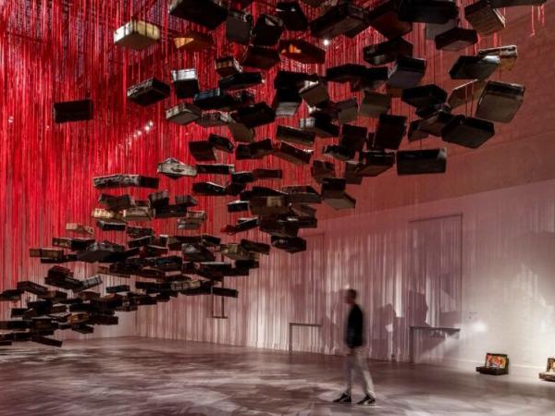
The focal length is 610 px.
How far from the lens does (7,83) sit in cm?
969

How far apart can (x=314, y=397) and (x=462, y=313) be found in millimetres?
4588

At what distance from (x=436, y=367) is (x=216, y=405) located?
222 inches

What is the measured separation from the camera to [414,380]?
9533 millimetres

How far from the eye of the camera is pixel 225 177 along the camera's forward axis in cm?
1692

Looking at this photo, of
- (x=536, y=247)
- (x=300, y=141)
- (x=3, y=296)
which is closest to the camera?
(x=300, y=141)

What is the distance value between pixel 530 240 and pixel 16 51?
29.4 ft

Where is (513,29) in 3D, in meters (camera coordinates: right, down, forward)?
(4.28, -3.24, 10.96)

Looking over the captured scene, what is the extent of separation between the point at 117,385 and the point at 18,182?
13.2 feet

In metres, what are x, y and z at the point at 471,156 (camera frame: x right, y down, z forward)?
(3.72, -0.99, 11.63)

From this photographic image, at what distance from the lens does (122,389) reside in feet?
28.3

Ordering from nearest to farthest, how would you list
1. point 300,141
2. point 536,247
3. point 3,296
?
point 300,141, point 536,247, point 3,296

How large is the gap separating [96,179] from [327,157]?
6.41 metres

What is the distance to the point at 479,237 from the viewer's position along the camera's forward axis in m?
11.2

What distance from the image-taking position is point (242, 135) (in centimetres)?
754

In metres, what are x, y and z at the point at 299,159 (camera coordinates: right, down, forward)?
(0.29, -0.66, 8.27)

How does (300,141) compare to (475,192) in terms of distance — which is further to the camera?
(475,192)

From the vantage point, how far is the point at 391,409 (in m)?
7.09

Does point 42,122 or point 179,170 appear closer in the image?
point 179,170

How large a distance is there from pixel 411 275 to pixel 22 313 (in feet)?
27.5

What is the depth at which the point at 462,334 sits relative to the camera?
1135 cm

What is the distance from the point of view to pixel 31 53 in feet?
30.6

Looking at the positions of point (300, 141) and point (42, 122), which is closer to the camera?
point (300, 141)
